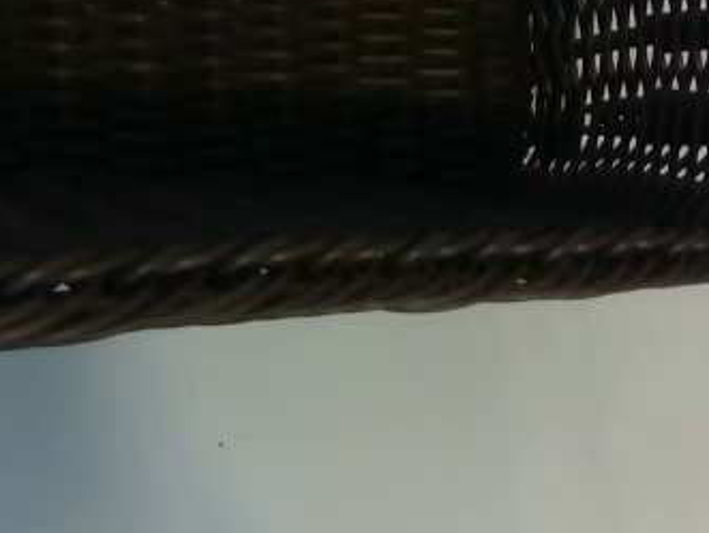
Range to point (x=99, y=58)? About 28.0 centimeters
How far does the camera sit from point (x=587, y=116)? About 34.7 centimeters
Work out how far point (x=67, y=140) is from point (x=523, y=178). About 14.6 centimeters
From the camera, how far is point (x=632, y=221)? About 28.4 centimeters
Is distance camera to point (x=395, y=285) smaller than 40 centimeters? Yes
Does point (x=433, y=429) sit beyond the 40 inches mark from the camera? No
